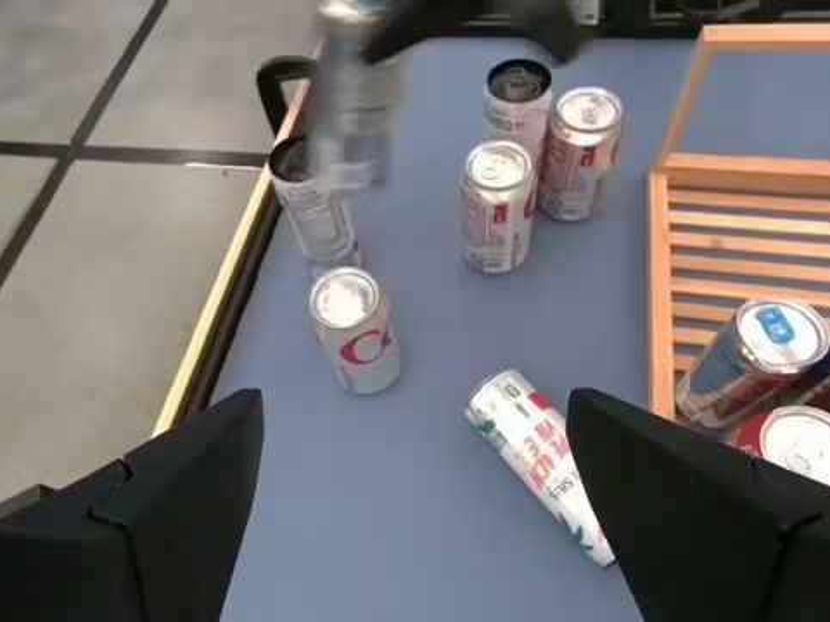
Quick question, how long is the blue-topped can at (770, 342)? A rough figure will do.

About 12 centimetres

Across, is the white can at (348, 303) bigger than 3.4 centimetres? Yes or no?

Yes

How far does the silver lid at (813, 446) sit from the white can at (348, 303)? A rough figure will do.

About 31 centimetres

Report the depth value at the blue-topped can at (770, 342). A rough figure will do.

About 36 centimetres

